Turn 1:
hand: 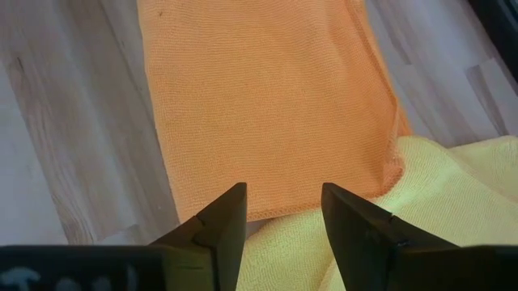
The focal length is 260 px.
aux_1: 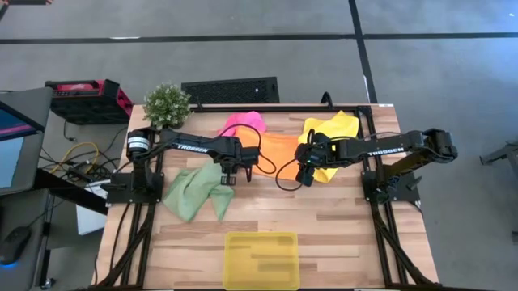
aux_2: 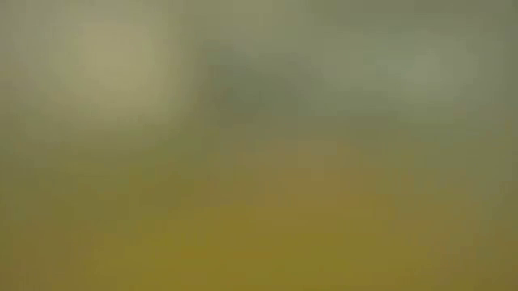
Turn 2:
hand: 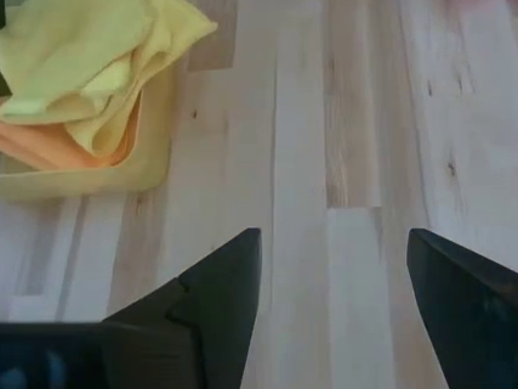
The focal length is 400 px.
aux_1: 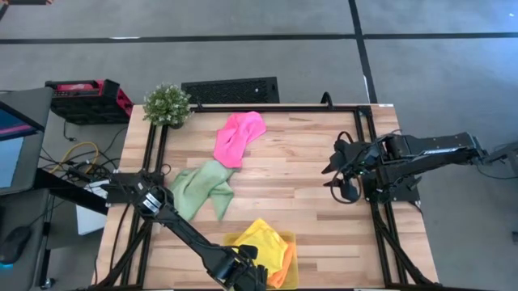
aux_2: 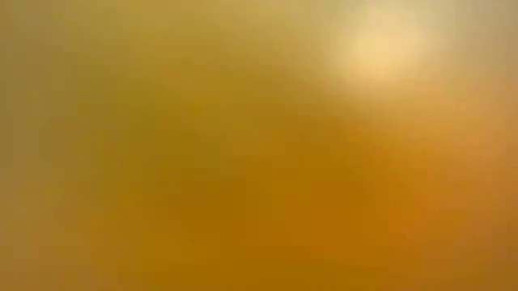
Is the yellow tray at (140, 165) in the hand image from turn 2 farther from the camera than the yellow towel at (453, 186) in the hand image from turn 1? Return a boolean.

True

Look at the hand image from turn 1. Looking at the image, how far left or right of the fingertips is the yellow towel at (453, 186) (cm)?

Right 14.3 centimetres.

